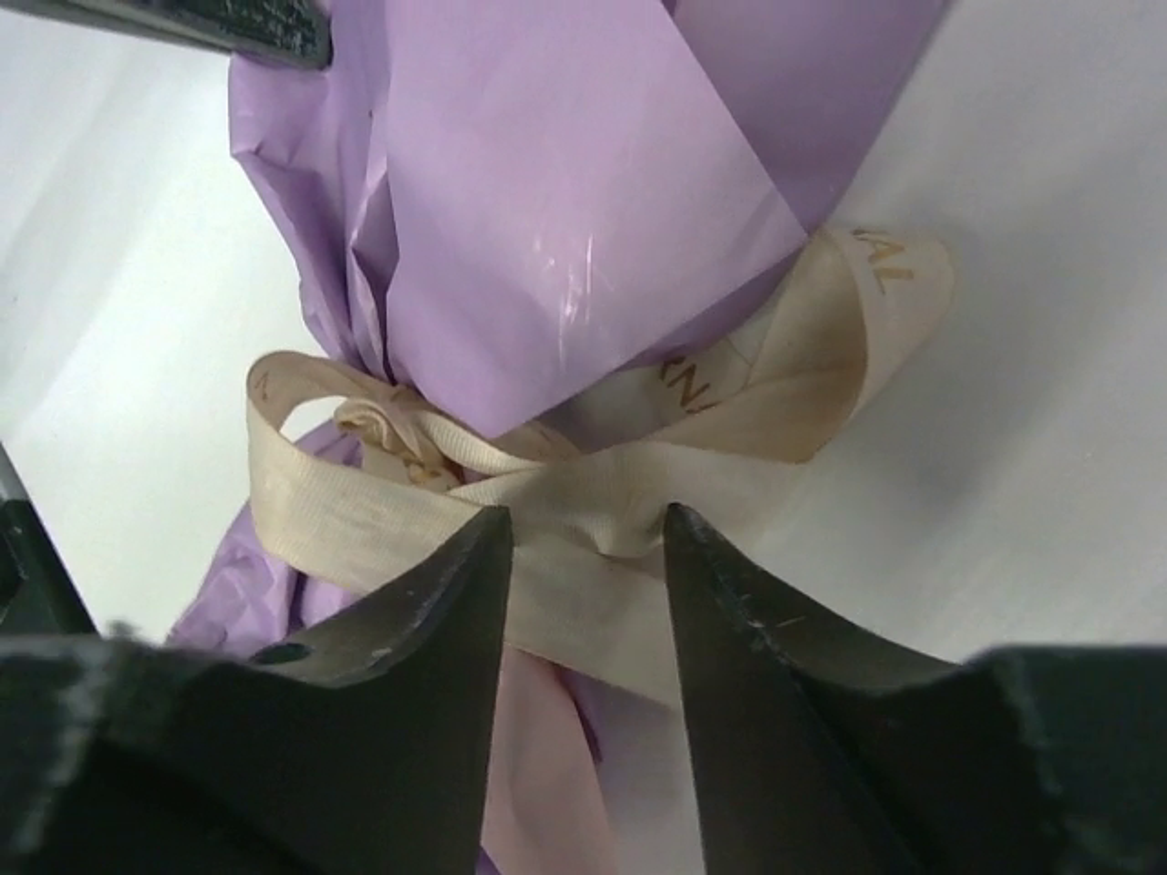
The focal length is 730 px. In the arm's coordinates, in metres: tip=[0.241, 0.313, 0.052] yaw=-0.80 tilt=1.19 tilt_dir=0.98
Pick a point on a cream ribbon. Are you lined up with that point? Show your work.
Cream ribbon: pixel (602, 502)
Spot straight below the gripper: (582, 523)
Offset right in the image: about 0.006 m
Offset up in the image: about 0.004 m
Image right, in the arm's axes = (cos(yaw), sin(yaw)) = (cos(-0.80), sin(-0.80)) = (0.697, -0.717)
Image up, in the arm's axes = (-sin(yaw), cos(yaw)) = (0.717, 0.697)
Move = offset right * image right + offset up * image up = 0.006 * (0.697, -0.717) + 0.004 * (0.717, 0.697) = (0.007, -0.002) m
Target = tip + move = (0.241, 0.313) + (0.007, -0.002) = (0.248, 0.311) m
Distance to move = sqrt(0.007^2 + (-0.002)^2) = 0.007 m
Lined up (within 0.02 m)? 0.007 < 0.02, so yes
